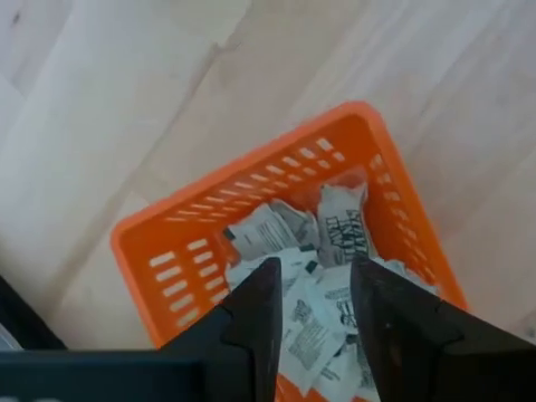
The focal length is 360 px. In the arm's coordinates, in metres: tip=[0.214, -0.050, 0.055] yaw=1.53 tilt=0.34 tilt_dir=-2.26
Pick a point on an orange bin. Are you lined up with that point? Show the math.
Orange bin: pixel (173, 251)
Going straight down, the gripper lands at: (337, 229)
Error right in the image ~ -0.072 m
Error up in the image ~ -0.010 m
Image right, in the arm's axes = (cos(yaw), sin(yaw)) = (cos(1.53), sin(1.53)) = (0.041, 0.999)
Image up, in the arm's axes = (-sin(yaw), cos(yaw)) = (-0.999, 0.041)
Move = error right * image right + error up * image up = -0.072 * (0.041, 0.999) + (-0.010) * (-0.999, 0.041) = (0.007, -0.072) m
New position = tip + move = (0.214, -0.050) + (0.007, -0.072) = (0.221, -0.122) m
Length of the move = sqrt(0.007**2 + (-0.072)**2) = 0.072 m
Lined up (within 0.02 m)? 0.072 >= 0.02, so no
